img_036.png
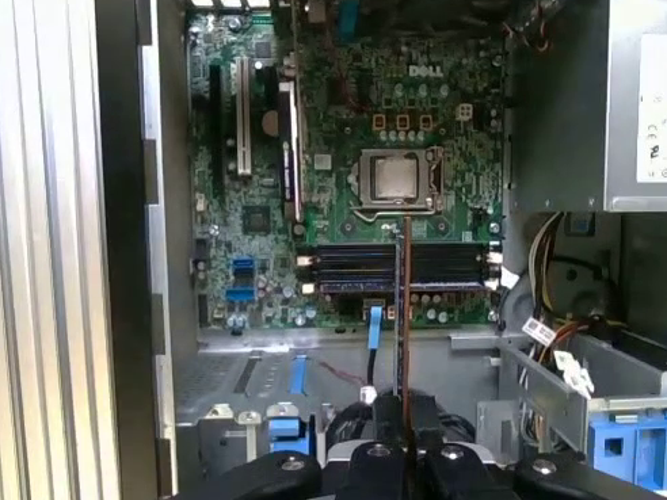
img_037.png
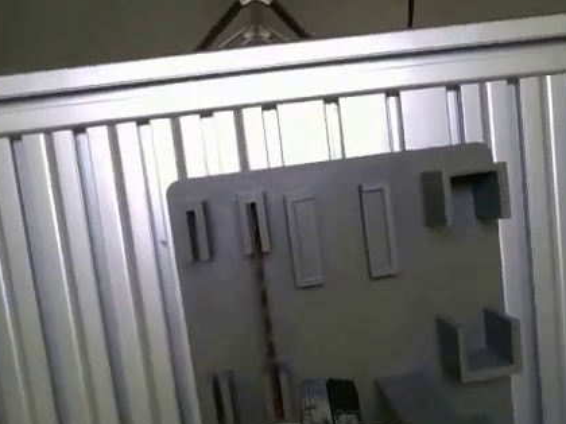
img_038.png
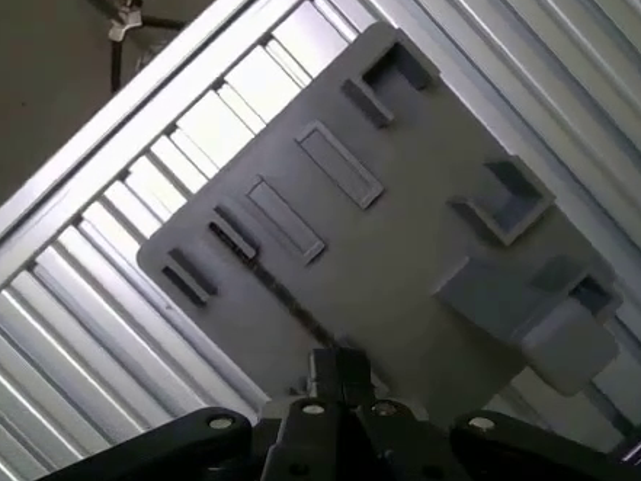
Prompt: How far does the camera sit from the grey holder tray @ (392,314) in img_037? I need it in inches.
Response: 13

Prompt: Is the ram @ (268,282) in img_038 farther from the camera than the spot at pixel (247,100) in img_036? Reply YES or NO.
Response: NO

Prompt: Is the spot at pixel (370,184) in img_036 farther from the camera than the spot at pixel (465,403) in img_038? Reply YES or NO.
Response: YES

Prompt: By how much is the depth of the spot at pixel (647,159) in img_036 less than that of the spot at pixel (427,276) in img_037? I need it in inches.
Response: 2

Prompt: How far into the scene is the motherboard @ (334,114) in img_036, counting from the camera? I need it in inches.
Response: 17

